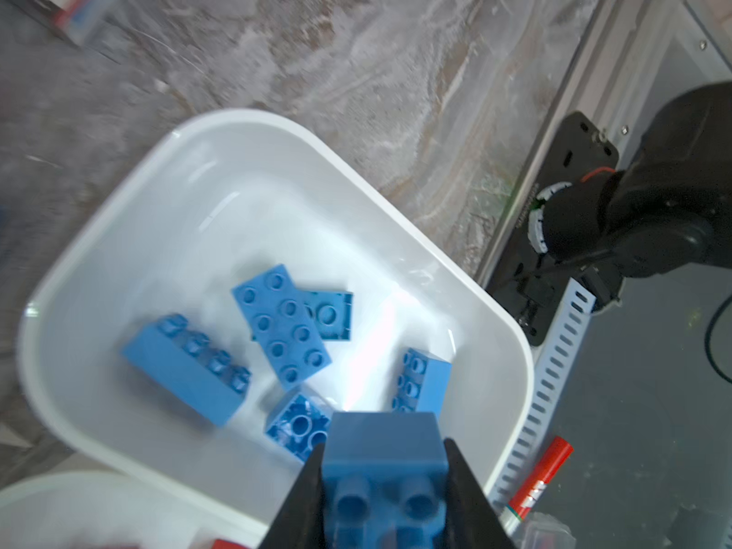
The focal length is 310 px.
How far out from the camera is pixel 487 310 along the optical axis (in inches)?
7.41

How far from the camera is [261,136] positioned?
0.525ft

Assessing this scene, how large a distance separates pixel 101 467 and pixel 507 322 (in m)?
0.213

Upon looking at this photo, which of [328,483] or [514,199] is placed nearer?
[328,483]

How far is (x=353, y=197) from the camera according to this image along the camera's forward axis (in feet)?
0.576

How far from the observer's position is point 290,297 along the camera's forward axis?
18.0cm

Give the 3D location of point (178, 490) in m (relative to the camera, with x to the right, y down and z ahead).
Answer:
(-0.083, 0.089, 0.138)

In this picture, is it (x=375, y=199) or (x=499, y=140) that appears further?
(x=499, y=140)

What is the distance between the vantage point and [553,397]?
0.914 ft

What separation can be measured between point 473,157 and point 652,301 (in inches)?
10.12

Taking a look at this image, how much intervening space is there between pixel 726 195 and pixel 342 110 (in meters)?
0.220

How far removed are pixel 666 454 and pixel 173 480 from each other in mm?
473

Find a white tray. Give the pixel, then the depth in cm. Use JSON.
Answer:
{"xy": [237, 199], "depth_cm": 20.4}

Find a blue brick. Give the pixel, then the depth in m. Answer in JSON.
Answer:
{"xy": [380, 444], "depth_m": 0.077}

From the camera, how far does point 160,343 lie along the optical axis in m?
0.165

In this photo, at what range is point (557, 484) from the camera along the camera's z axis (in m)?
0.281

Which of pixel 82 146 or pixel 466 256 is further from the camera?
pixel 466 256

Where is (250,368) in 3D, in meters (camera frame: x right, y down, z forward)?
(-0.075, 0.058, 0.205)

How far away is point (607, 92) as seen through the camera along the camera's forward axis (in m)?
0.297
